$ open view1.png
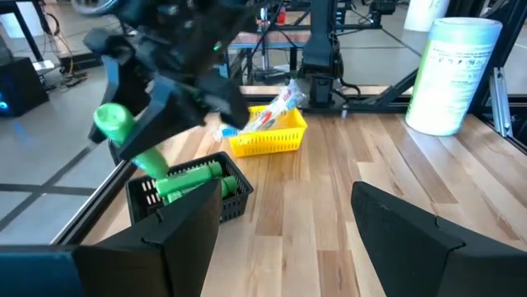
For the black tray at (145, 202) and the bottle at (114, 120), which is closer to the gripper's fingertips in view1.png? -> the bottle
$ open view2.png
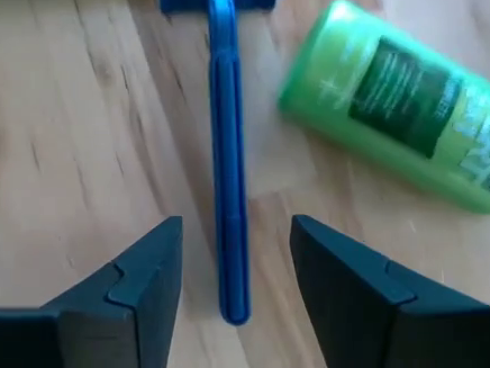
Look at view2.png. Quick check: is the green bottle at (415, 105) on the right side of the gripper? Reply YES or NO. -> YES
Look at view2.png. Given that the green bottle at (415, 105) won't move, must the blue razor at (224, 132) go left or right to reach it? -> right
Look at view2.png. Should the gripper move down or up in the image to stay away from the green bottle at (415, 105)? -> down
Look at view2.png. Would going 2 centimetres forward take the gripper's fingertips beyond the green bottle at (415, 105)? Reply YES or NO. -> YES
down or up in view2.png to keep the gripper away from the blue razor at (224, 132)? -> down
